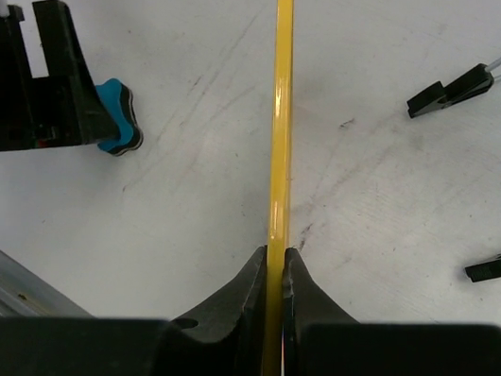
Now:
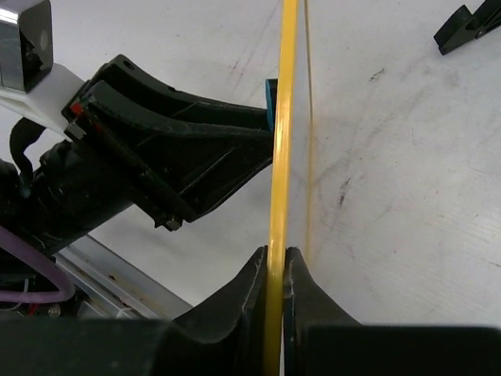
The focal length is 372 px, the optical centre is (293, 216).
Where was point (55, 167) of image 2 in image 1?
moved
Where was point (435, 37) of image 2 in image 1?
[408, 102]
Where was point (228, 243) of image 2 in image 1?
[175, 275]
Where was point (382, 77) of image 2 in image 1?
[352, 127]
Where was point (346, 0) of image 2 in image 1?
[322, 40]
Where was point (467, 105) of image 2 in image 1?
[428, 170]
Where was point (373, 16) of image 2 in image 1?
[348, 63]
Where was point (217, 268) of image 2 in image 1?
[161, 302]
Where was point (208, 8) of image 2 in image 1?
[169, 10]
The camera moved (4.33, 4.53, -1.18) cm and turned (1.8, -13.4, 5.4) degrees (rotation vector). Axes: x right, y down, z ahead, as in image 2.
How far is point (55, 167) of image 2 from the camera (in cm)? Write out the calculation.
Same point in image 1: it moved, so can't triangulate
Depth by eye ≈ 24.0 cm
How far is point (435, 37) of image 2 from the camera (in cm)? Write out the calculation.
Same point in image 1: (408, 102)
Lens distortion: small
With the camera's turn undone = (408, 102) rotated by (-1.8, 13.4, -5.4) degrees = (498, 88)
Parallax in x = 498 - 435 = 63 px
Pixels from centre = 498 - 293 = 205 px
Depth = (focal length × move right - pixels from centre × move ahead) / parallax = (372 × 4.33 - 205 × (-1.18)) / 63 = (1610.76 - (-241.9)) / 63 = 1852.66 / 63 = 29.4 cm
